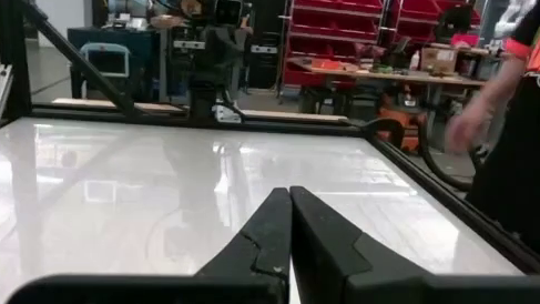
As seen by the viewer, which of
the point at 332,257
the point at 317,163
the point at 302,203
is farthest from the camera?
the point at 317,163

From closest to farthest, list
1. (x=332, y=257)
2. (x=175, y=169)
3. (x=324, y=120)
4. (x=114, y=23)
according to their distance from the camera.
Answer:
(x=332, y=257) < (x=175, y=169) < (x=324, y=120) < (x=114, y=23)

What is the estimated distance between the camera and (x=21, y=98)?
667 millimetres

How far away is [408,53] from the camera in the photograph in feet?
11.869

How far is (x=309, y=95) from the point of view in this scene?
10.310ft

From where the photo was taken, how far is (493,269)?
1.354 feet

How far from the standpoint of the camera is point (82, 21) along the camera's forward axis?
165.07 inches

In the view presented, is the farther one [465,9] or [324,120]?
[465,9]

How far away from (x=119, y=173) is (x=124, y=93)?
0.836 feet

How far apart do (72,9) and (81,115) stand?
4.338 meters

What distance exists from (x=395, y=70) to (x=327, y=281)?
3.533 meters

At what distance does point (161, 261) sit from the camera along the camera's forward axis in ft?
1.154

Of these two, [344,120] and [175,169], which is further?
[344,120]

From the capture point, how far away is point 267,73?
4694mm

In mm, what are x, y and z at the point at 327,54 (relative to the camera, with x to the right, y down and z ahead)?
(682, -1162, 4298)

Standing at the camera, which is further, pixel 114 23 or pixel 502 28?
pixel 502 28

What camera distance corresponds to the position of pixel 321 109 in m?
3.048

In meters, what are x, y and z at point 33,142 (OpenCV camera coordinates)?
(-0.395, -0.016, 0.575)

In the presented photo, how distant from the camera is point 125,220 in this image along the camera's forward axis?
16.03 inches

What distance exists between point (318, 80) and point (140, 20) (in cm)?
166.5

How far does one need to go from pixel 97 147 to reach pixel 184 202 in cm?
23.8

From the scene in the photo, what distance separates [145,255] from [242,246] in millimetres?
322

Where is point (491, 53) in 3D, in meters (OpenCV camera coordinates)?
(2.005, -0.892, 3.312)
